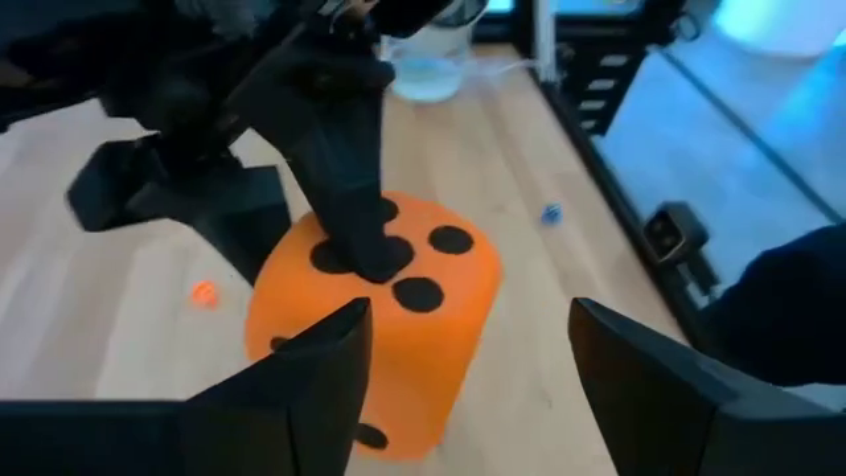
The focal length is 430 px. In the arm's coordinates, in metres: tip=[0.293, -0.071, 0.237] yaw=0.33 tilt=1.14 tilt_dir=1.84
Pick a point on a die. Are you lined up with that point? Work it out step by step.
Die: pixel (432, 303)
Where the gripper would land, going straight down: (439, 404)
Offset right in the picture ≈ -0.006 m
Offset up in the picture ≈ 0.021 m
Picture right, in the arm's axes = (cos(yaw), sin(yaw)) = (cos(0.33), sin(0.33)) = (0.946, 0.324)
Picture up, in the arm's axes = (-sin(yaw), cos(yaw)) = (-0.324, 0.946)
Move = offset right × picture right + offset up × picture up = -0.006 × (0.946, 0.324) + 0.021 × (-0.324, 0.946) = (-0.012, 0.018) m
Target = tip + move = (0.293, -0.071) + (-0.012, 0.018) = (0.281, -0.053) m
Length of the move = √((-0.012)² + 0.018²) = 0.022 m
Lined up (within 0.02 m)? 0.022 ≥ 0.02, so no
